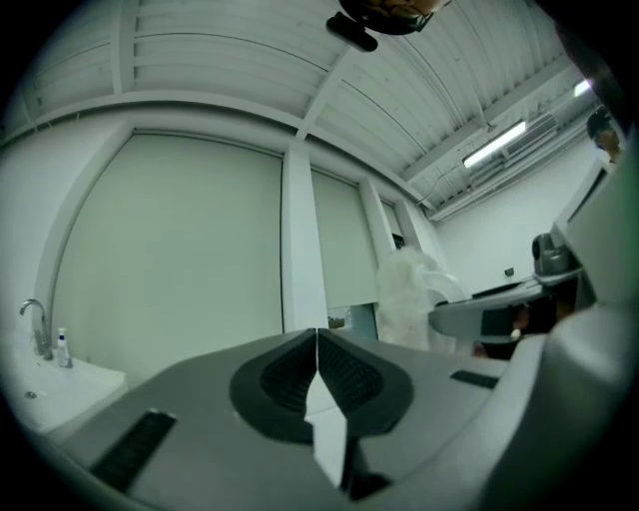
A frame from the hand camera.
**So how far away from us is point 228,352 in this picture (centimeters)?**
Roughly 6.5 centimeters

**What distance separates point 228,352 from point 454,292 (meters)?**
Roughly 0.180 meters

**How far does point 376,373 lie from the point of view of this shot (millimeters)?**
Roughly 54 millimeters

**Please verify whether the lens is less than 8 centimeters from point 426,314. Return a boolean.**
False

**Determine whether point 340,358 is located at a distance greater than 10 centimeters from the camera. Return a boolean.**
False

